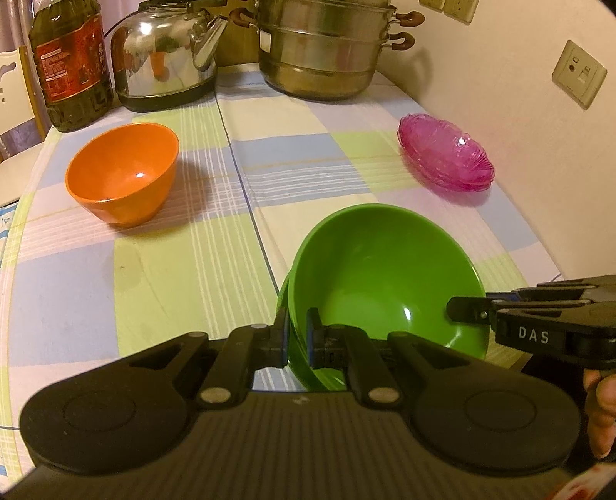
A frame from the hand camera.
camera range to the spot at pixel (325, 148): 0.443 m.
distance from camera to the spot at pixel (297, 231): 0.343 m.
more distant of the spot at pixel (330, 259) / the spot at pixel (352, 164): The spot at pixel (352, 164).
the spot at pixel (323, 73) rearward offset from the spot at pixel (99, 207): 0.229 m.
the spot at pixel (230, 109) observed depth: 0.485 m.
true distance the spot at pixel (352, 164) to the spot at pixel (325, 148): 0.053 m.
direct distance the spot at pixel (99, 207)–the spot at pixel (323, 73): 0.445 m.
